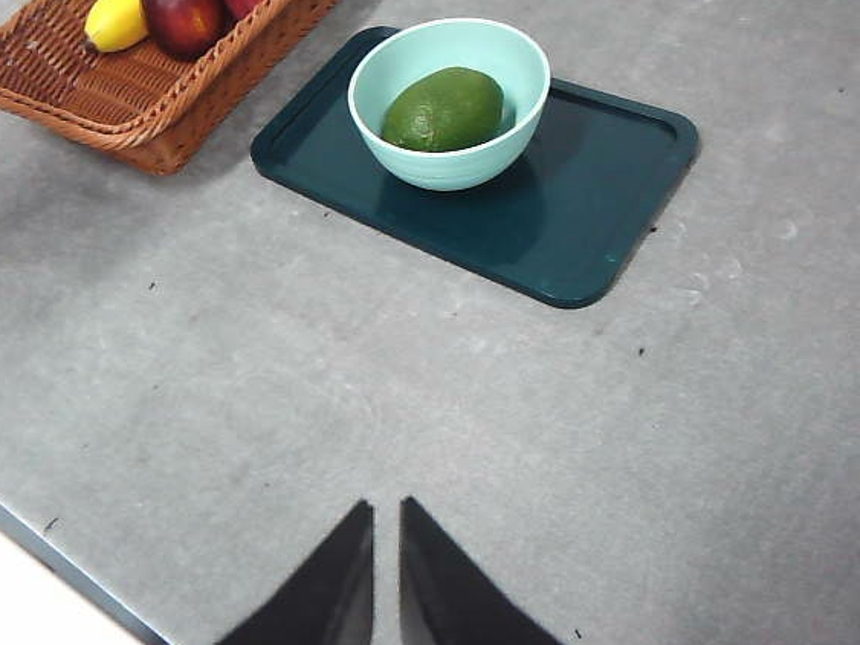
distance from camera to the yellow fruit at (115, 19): 52.1 cm
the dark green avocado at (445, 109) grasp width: 6.8 cm
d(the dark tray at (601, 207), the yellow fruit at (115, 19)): 38.5 cm
